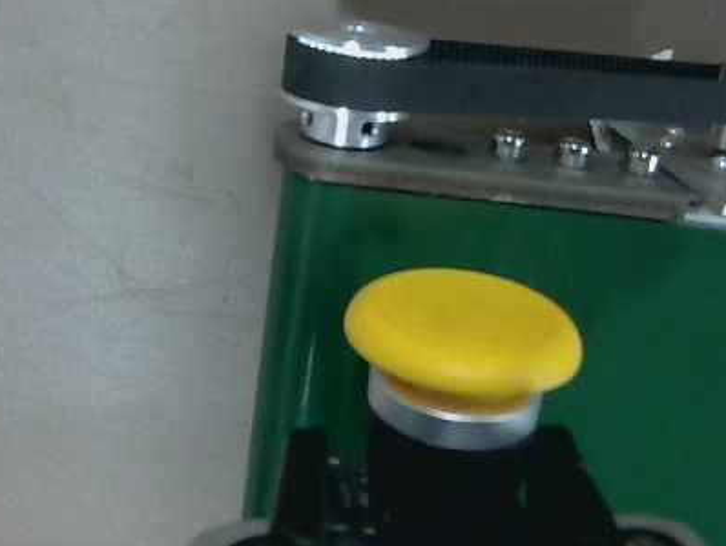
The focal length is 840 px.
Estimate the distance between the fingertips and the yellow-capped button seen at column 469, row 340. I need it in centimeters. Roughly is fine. approx. 4 cm
